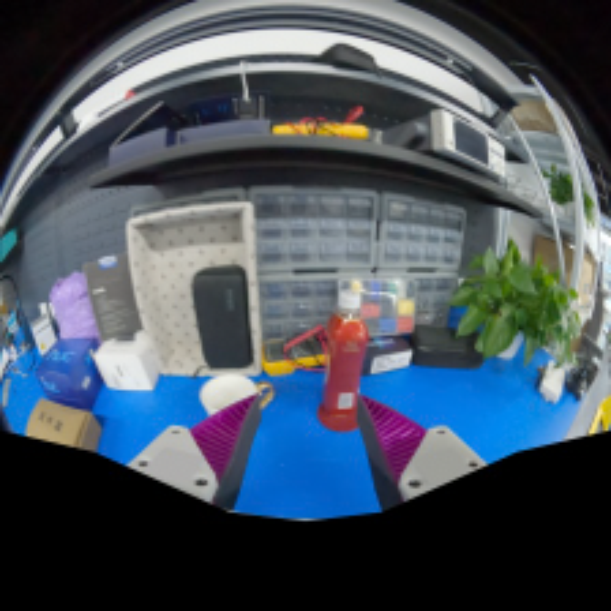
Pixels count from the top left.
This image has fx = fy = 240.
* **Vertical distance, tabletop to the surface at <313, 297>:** 13.7 cm.
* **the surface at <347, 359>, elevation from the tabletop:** 13.8 cm.
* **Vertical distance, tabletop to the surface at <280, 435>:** 0.0 cm.
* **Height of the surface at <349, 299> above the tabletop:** 21.9 cm.
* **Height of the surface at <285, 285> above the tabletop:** 17.1 cm.
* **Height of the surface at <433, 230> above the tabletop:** 31.1 cm.
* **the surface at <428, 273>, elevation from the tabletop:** 19.4 cm.
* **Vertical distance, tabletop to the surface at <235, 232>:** 29.6 cm.
